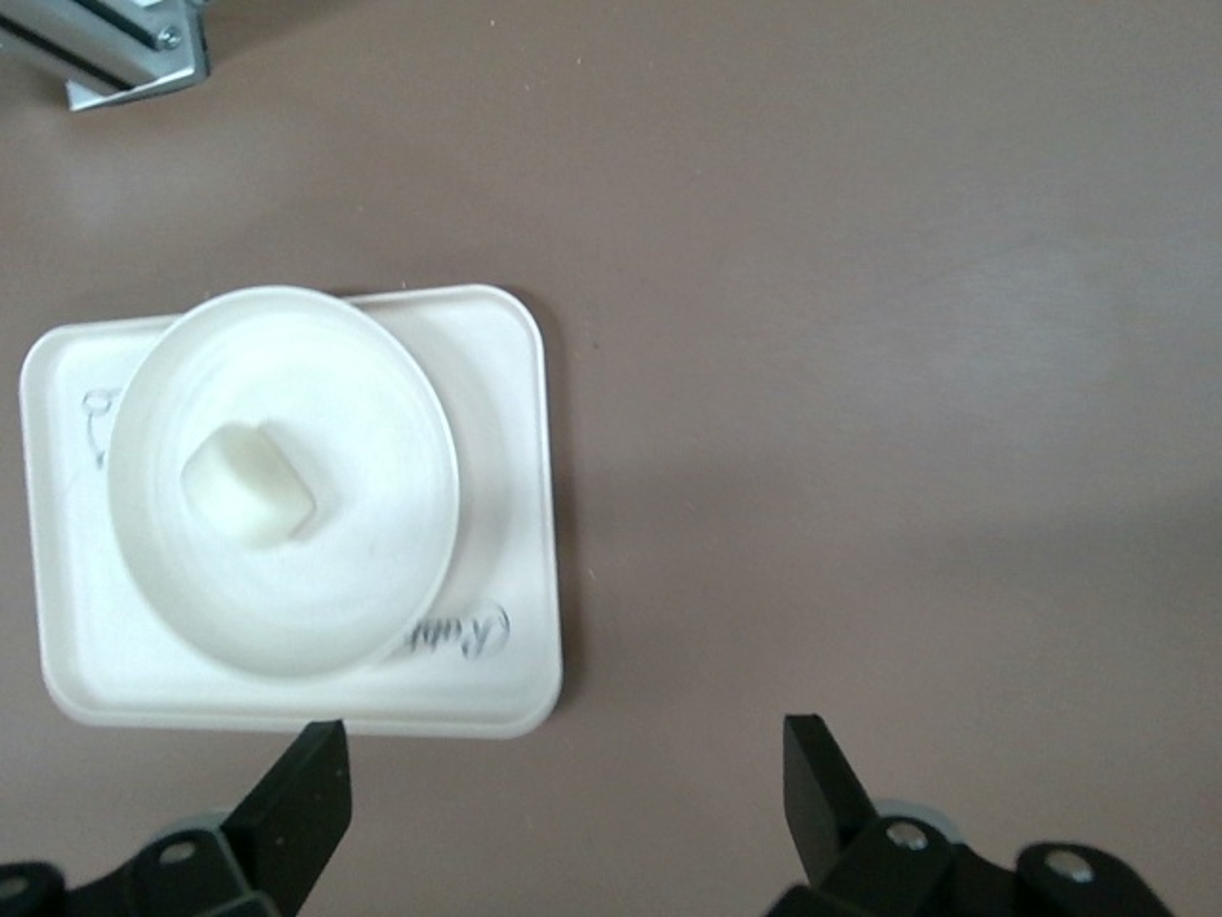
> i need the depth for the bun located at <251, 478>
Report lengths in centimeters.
35.5
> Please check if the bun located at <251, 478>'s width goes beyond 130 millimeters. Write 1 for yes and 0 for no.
0
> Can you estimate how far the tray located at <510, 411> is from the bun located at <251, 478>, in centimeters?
13.0
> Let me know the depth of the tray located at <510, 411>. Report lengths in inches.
14.1
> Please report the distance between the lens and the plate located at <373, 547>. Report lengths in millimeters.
373
